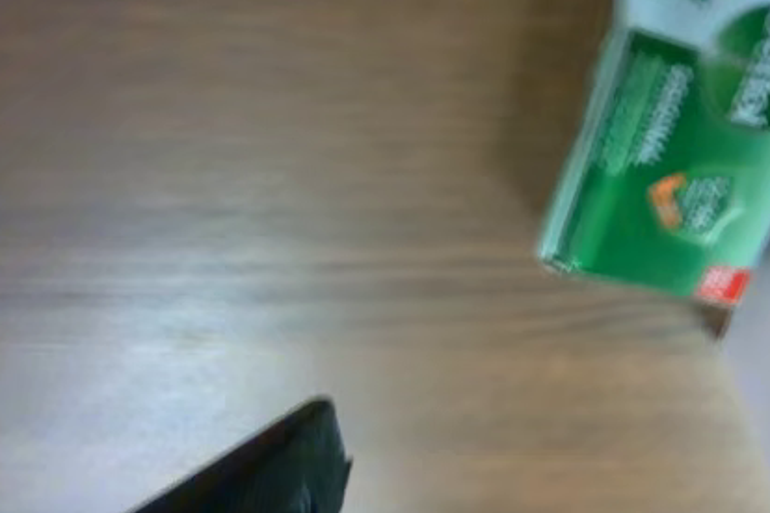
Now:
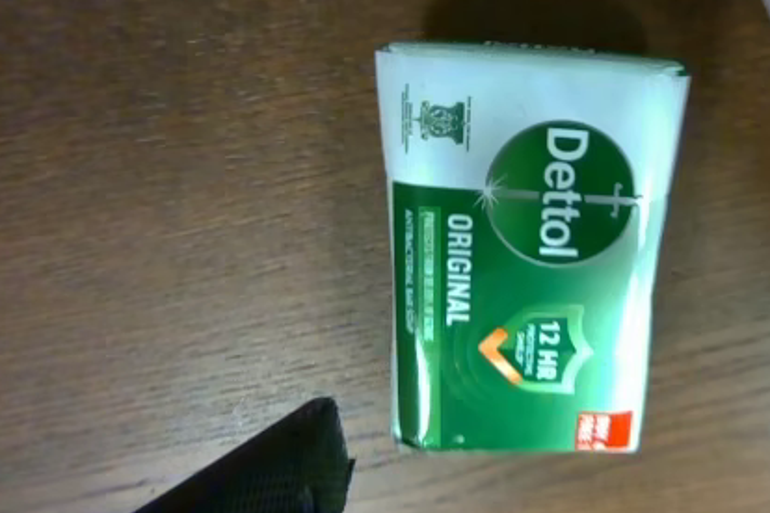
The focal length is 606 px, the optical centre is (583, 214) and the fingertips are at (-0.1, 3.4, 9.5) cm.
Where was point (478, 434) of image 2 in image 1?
[623, 265]
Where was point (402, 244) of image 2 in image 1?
[620, 80]
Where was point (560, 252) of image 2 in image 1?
[753, 118]
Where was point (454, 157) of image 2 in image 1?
[692, 13]
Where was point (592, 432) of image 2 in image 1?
[717, 281]
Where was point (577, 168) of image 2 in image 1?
out of view
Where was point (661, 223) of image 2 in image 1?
out of view
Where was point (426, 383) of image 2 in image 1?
[599, 212]
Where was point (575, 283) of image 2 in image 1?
[753, 148]
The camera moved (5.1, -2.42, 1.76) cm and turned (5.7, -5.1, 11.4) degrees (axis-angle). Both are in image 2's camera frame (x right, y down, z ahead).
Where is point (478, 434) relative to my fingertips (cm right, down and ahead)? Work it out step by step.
Match in image 1: (623, 265)
Lens distortion: small
With the camera's turn undone = (623, 265) rotated by (-5.7, 5.1, -11.4) degrees = (694, 312)
Shift in x = 694 - 478 = 216 px
Pixels from centre = 694 - 583 = 111 px
Depth = (focal length * move right - pixels from centre * move ahead) / shift = (606 * 5.1 - 111 * 1.76) / 216 = (3090.6 - 195.36) / 216 = 2895.24 / 216 = 13.4 cm
Right of the camera = (x - centre x) * depth / focal length = (478 - 583) * 13.4 / 606 = -2.3 cm
Down from the camera = (y - centre y) * depth / focal length = (434 - 214) * 13.4 / 606 = 4.9 cm
From the fingertips = (right, down, depth) - fingertips = (-2.3, 4.9, 13.4) - (-0.1, 3.4, 9.5) = (-2.2, 1.5, 3.9) cm
Would closing now pinch that exact spot? no
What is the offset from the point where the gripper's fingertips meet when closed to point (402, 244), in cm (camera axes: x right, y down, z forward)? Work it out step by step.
Match in image 1: (620, 80)
Lens distortion: small
With the camera's turn undone = (620, 80) rotated by (-5.7, 5.1, -11.4) degrees = (652, 131)
Shift in x = 652 - 402 = 250 px
Pixels from centre = 652 - 583 = 69 px
Depth = (focal length * move right - pixels from centre * move ahead) / shift = (606 * 5.1 - 69 * 1.76) / 250 = (3090.6 - 121.44) / 250 = 2969.16 / 250 = 11.9 cm
Right of the camera = (x - centre x) * depth / focal length = (402 - 583) * 11.9 / 606 = -3.6 cm
Down from the camera = (y - centre y) * depth / focal length = (244 - 214) * 11.9 / 606 = 0.6 cm
From the fingertips = (right, down, depth) - fingertips = (-3.6, 0.6, 11.9) - (-0.1, 3.4, 9.5) = (-3.5, -2.8, 2.4) cm
Would closing now pinch that exact spot? no
